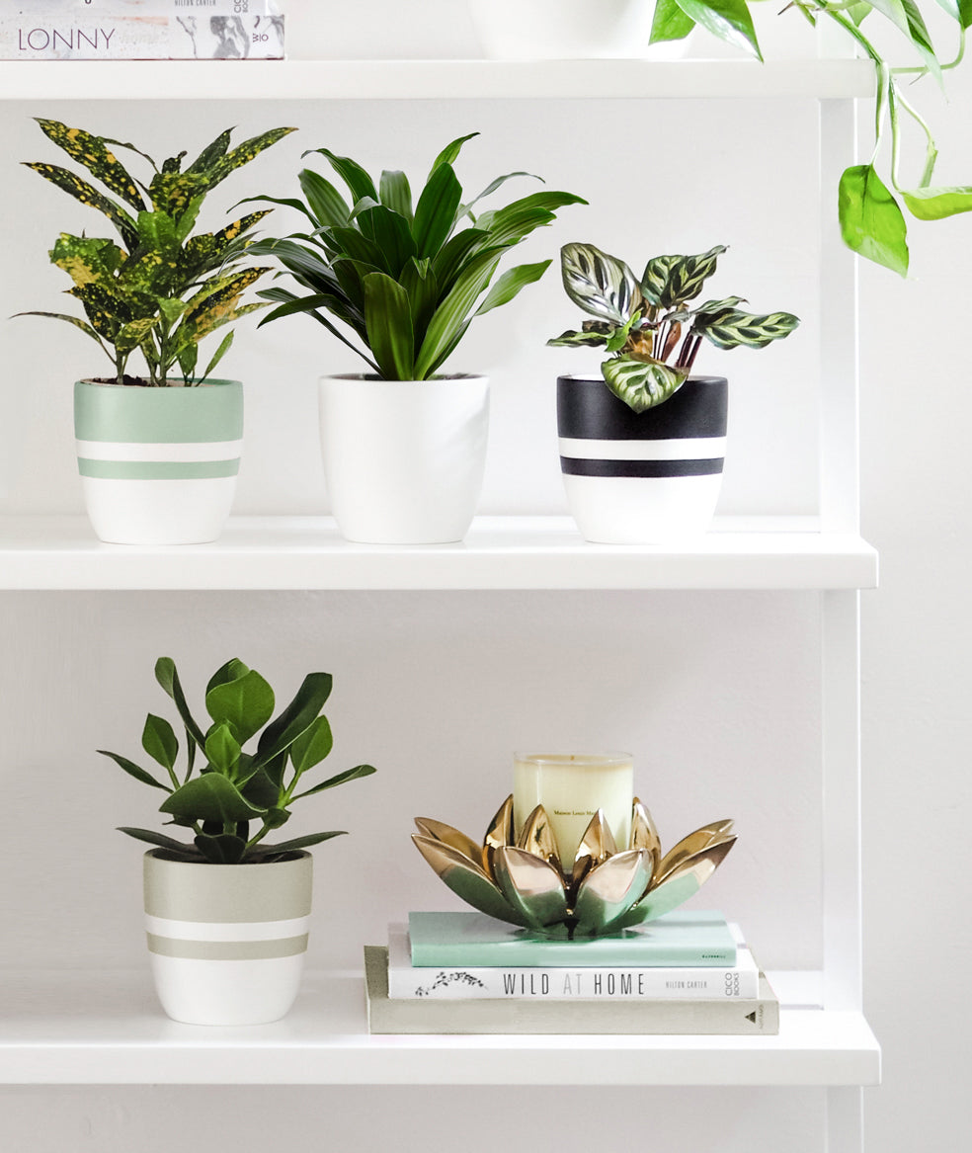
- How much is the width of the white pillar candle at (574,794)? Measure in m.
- 0.08 meters
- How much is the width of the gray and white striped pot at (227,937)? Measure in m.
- 0.11 meters
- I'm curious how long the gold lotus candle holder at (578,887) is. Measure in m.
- 0.19 meters
